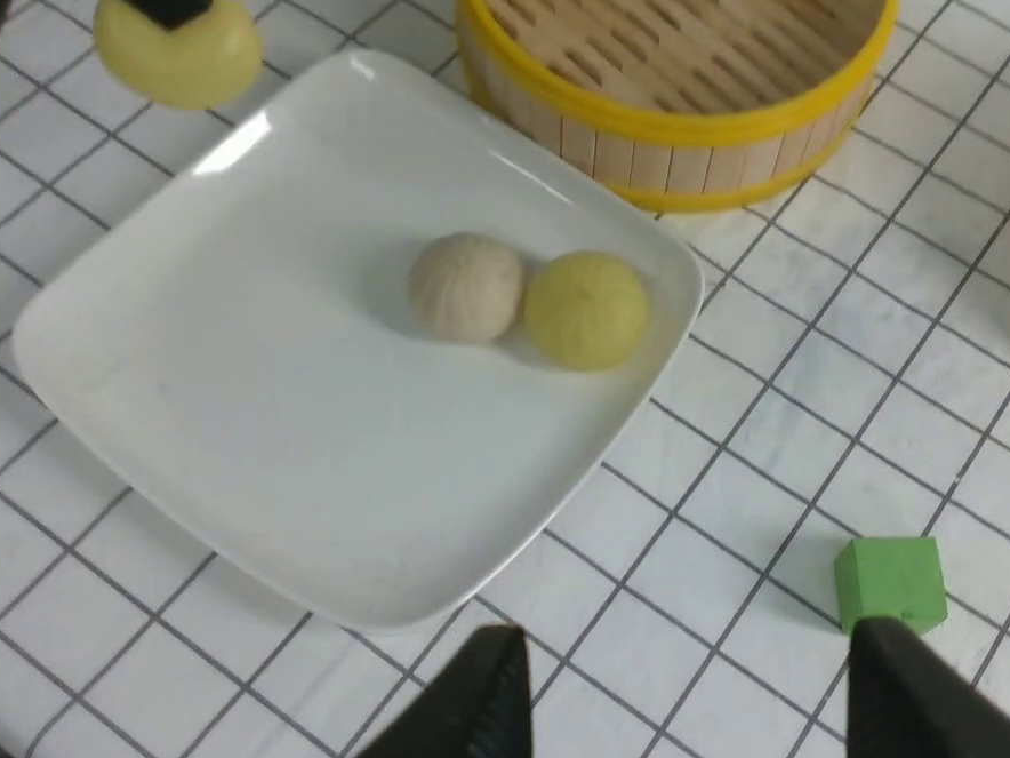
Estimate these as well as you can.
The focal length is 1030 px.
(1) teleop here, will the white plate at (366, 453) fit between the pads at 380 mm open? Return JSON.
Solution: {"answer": true}
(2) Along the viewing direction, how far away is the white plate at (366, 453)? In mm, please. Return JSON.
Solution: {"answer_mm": 454}
